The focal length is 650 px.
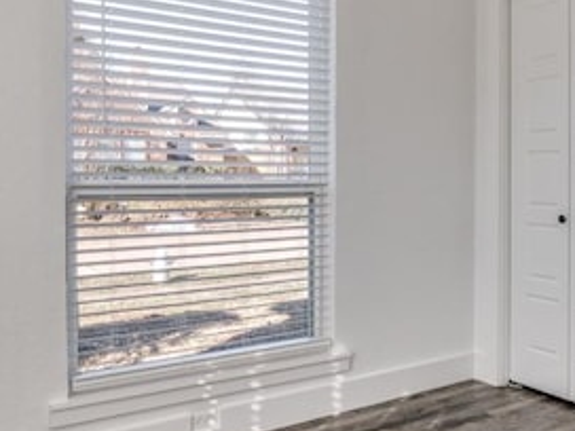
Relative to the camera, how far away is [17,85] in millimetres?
2610

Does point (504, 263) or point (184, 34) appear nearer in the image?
point (184, 34)

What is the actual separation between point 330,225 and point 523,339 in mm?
1315

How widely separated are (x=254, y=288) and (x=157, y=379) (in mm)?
575

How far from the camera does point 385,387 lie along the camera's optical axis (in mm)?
3452

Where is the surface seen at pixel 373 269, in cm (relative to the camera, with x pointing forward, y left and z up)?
(339, -46, -28)

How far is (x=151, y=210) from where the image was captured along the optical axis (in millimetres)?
2882

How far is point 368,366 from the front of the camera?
11.2 feet

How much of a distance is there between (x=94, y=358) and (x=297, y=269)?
975 millimetres

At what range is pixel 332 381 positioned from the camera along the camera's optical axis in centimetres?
330

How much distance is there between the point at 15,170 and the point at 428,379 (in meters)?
2.30

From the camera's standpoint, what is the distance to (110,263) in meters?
2.82

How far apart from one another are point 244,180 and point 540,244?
1.65 m

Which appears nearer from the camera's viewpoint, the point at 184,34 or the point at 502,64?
the point at 184,34

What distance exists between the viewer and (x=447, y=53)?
3571 millimetres

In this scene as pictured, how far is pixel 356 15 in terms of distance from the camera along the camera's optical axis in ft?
10.7

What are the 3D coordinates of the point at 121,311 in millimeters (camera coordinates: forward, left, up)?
(2854, 666, -395)

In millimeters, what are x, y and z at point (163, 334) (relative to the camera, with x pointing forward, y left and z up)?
(2945, 512, -511)

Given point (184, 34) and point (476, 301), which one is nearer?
point (184, 34)

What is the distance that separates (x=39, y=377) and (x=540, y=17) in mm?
2931

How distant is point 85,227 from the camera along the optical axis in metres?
2.78
